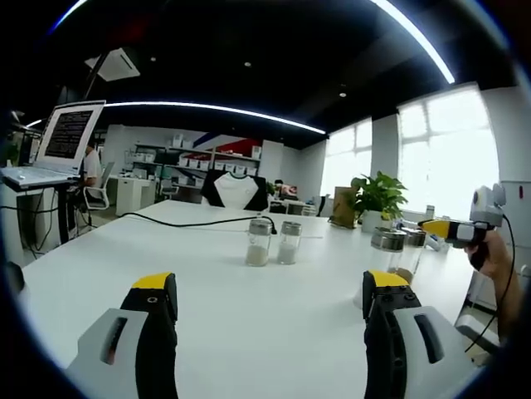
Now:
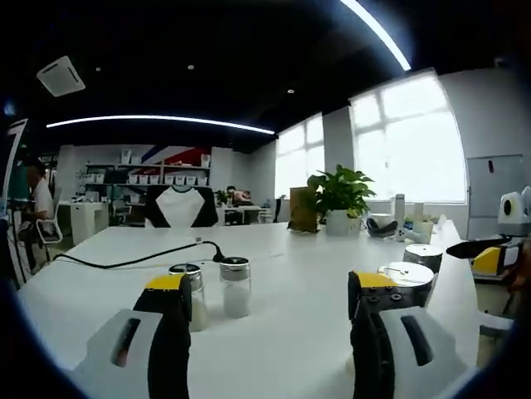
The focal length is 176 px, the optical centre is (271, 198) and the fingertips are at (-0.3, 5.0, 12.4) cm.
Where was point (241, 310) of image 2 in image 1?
[289, 259]
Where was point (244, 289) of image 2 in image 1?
[293, 246]
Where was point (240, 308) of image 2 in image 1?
[288, 257]
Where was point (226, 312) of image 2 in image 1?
[278, 259]
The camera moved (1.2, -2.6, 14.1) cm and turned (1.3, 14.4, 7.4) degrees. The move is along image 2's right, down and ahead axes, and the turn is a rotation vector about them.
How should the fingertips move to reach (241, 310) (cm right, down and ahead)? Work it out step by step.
Same point in image 1: (289, 259)
Lens distortion: too large to triangulate
Estimated depth ≈ 21.9 cm
Right of the camera ≈ -4.5 cm
Down from the camera ≈ 16.5 cm
From the fingertips = (right, down, depth) - fingertips = (-4.5, 16.5, 21.9) - (-0.3, 5.0, 12.4) = (-4.2, 11.5, 9.5) cm
Between the fingers? no
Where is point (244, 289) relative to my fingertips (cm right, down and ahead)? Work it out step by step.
Same point in image 1: (293, 246)
Lens distortion: too large to triangulate
Estimated depth ≈ 22.4 cm
Right of the camera ≈ -3.8 cm
Down from the camera ≈ 12.9 cm
From the fingertips = (right, down, depth) - fingertips = (-3.8, 12.9, 22.4) - (-0.3, 5.0, 12.4) = (-3.5, 7.9, 10.0) cm
Between the fingers? no
